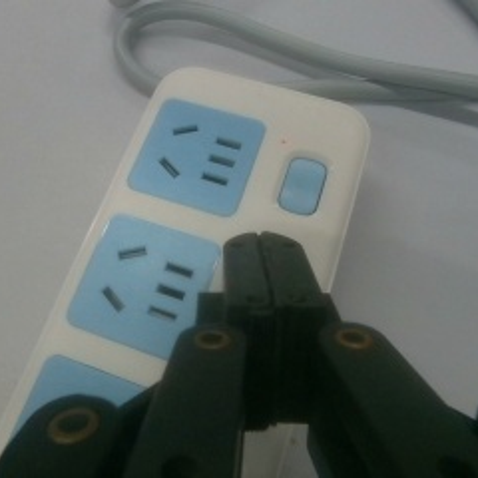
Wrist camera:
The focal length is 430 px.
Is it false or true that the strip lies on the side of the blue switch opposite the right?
True
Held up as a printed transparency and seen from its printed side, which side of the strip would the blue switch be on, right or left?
Right
